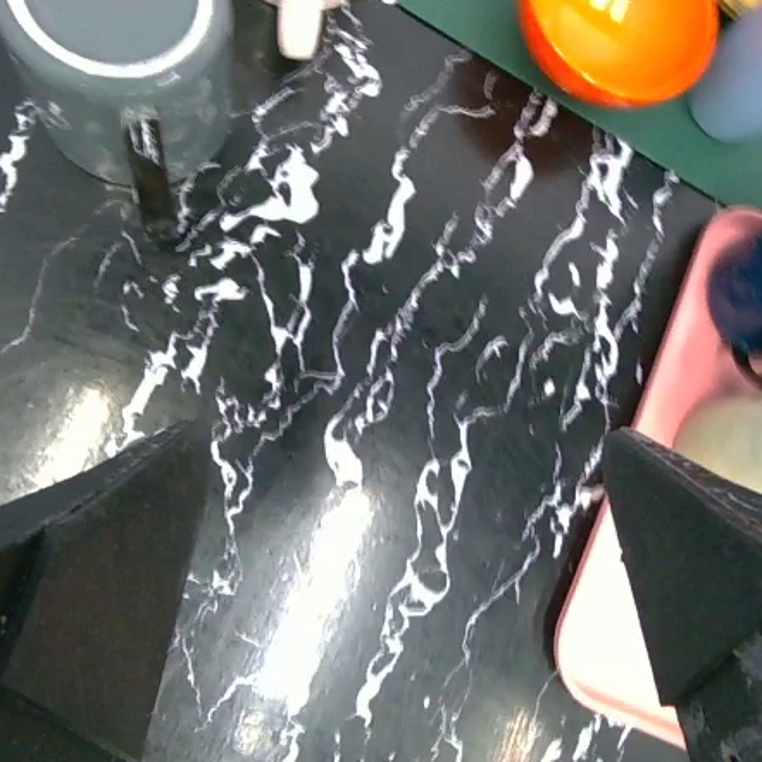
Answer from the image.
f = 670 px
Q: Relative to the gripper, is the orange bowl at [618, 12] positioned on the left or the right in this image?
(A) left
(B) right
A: (B) right
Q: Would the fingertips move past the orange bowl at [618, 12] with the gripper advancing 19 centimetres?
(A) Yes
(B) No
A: (B) No
